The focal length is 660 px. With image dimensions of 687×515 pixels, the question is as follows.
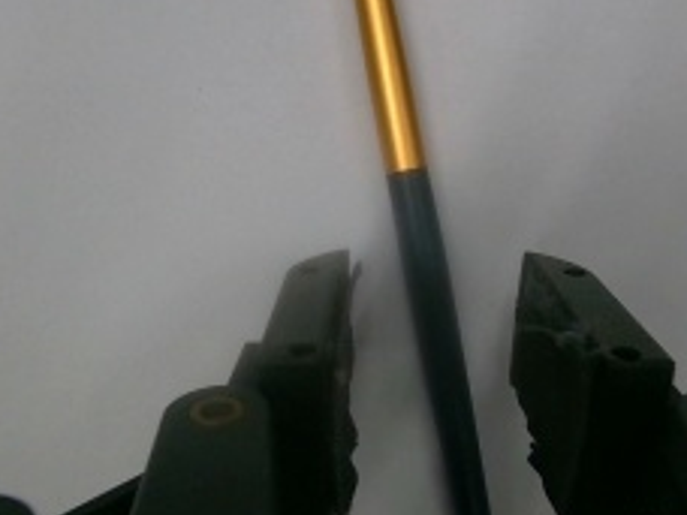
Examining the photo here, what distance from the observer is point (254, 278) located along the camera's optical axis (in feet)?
0.39

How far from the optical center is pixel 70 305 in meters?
0.12

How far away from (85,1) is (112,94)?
0.053ft

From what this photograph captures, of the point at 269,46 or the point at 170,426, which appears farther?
the point at 269,46

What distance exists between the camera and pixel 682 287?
0.405 ft

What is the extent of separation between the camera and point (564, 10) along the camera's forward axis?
0.12 m

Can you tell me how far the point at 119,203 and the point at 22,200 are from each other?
16 mm

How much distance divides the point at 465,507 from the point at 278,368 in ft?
0.22

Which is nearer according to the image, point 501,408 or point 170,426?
point 170,426

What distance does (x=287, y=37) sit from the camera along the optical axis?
0.12m

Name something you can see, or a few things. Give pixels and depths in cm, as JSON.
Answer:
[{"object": "dark smooth-handled paintbrush", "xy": [441, 311], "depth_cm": 11.7}]

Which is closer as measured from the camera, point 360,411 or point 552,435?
point 552,435

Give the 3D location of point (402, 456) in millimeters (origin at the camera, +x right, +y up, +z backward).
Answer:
(11, -38, -122)

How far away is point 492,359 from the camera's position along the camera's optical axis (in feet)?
0.40

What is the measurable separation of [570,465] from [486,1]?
83 mm

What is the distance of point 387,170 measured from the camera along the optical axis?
0.12 m

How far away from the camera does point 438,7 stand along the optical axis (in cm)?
11.8

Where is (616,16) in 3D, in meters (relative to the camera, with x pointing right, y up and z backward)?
(0.050, 0.044, -0.120)
